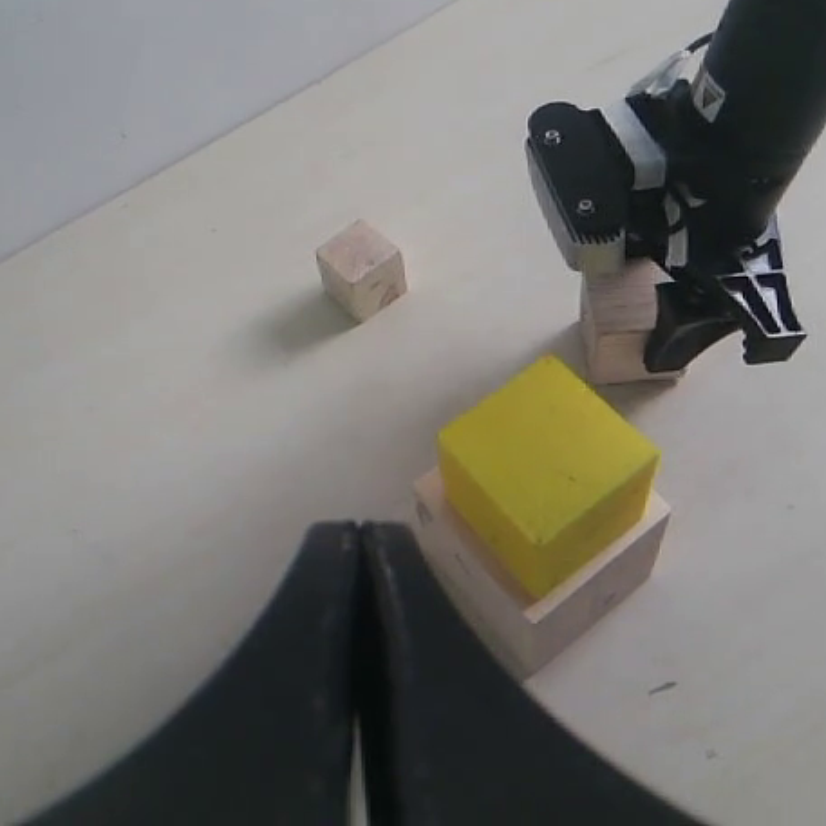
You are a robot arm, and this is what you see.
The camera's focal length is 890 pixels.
Seen from the camera, is the motion left or right when the hand shifts sideways from where the small wooden cube near (358, 264) is to where the small wood cube near (620, 302) is? right
A person stands opposite the camera, facing it. Is 'reach right from the small wood cube near (620, 302)' the right advice for getting the small wooden cube near (358, 264)? yes
Cropping slivers off the image's upper edge, which object is lost sooner, the small wooden cube near (358, 264) or the bright yellow cube near (548, 472)? the small wooden cube
Which of the bright yellow cube near (548, 472) or the small wooden cube near (358, 264) would a wiper moving downward from the image's top border reach sooner? the small wooden cube
Using a heat-style depth colormap where near is light and far is dark, would the small wooden cube near (358, 264) or the bright yellow cube near (548, 472) be the lighter patch? Answer the small wooden cube near (358, 264) or the bright yellow cube near (548, 472). the bright yellow cube
Pulling the bright yellow cube near (548, 472) to centre it in the picture: is the leading edge its left or right side? left
